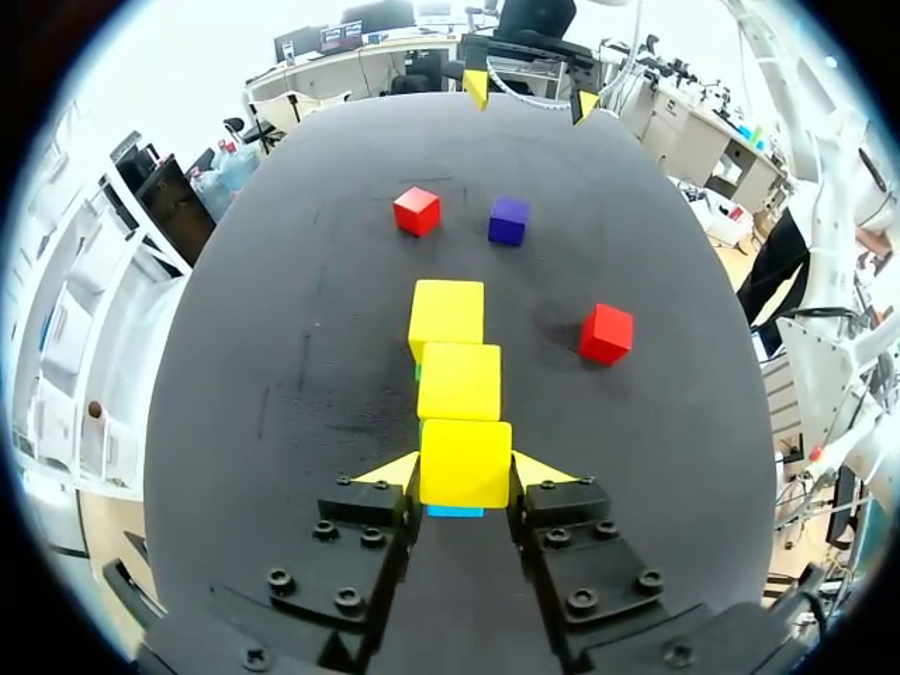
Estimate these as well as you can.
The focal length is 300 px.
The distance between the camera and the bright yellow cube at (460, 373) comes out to 11.4 centimeters.
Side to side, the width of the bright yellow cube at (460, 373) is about 3.0 centimeters.
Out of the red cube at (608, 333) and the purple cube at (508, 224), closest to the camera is the red cube.
